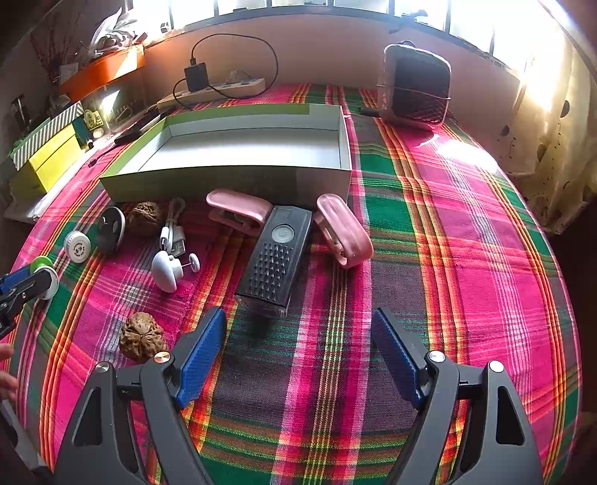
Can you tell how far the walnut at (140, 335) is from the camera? 3.4 inches
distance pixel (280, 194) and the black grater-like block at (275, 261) 2.7 inches
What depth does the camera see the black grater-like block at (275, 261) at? 4.6 inches
